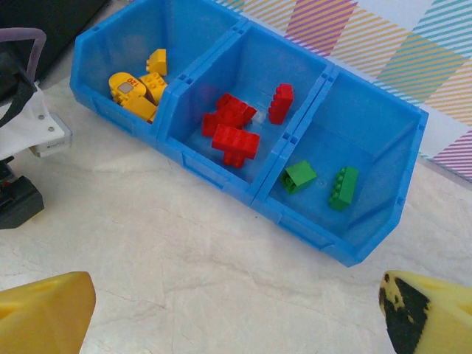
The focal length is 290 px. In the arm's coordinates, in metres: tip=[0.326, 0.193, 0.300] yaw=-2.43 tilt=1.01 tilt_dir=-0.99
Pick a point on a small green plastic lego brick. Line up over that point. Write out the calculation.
Small green plastic lego brick: pixel (297, 176)
Where the gripper would land: (189, 333)
Error right in the picture: about 0.139 m
Error up in the picture: about 0.200 m
Picture right, in the arm's axes = (cos(yaw), sin(yaw)) = (cos(-2.43), sin(-2.43)) = (-0.757, -0.653)
Picture up, in the arm's axes = (-sin(yaw), cos(yaw)) = (0.653, -0.757)
Move = error right * picture right + error up * picture up = 0.139 * (-0.757, -0.653) + 0.200 * (0.653, -0.757) = (0.025, -0.242) m
New position = tip + move = (0.326, 0.193) + (0.025, -0.242) = (0.351, -0.049) m
Length of the move = sqrt(0.025^2 + (-0.242)^2) = 0.243 m
Lined up before moving (within 0.02 m)? 0.243 >= 0.02, so no
